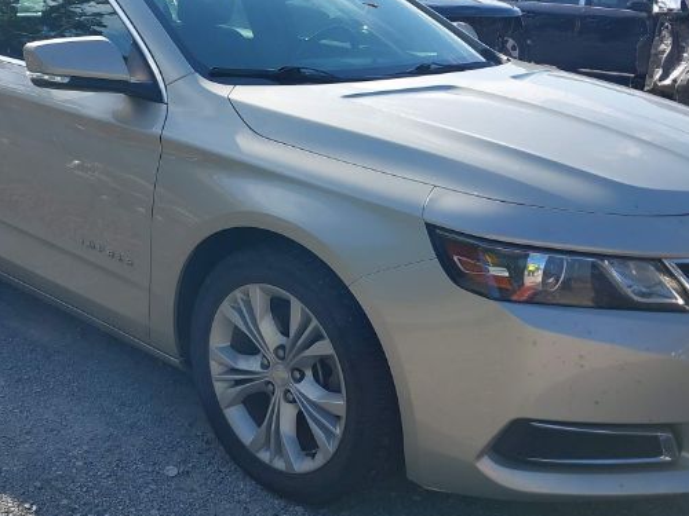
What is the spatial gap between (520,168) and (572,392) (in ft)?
1.93

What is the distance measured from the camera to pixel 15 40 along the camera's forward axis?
3.73m

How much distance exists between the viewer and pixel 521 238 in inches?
96.3

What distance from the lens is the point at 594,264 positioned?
2451 mm

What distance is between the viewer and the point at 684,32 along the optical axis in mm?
6902

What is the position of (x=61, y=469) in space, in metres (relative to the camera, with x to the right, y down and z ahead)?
(-0.90, 0.67, 3.13)

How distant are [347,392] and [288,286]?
33 centimetres

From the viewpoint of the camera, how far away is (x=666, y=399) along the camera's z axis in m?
2.48

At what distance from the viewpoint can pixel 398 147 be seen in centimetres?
271

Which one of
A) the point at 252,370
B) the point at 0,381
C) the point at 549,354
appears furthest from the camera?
the point at 0,381

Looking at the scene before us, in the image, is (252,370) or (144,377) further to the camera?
(144,377)

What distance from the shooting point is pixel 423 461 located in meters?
2.66

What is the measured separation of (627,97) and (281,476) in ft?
5.96

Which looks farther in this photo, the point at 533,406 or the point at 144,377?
the point at 144,377

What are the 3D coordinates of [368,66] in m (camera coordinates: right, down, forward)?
(0.08, -0.67, 3.50)

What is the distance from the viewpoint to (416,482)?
272 centimetres

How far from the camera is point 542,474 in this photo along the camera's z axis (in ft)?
8.40

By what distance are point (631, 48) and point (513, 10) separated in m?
2.70

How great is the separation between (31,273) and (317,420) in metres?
1.49

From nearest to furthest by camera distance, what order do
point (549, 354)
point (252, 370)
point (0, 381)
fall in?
point (549, 354) → point (252, 370) → point (0, 381)

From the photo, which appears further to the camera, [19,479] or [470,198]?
[19,479]

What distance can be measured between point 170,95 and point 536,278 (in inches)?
53.0

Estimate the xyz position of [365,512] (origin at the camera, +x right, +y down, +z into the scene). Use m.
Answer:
(0.06, 0.75, 2.98)
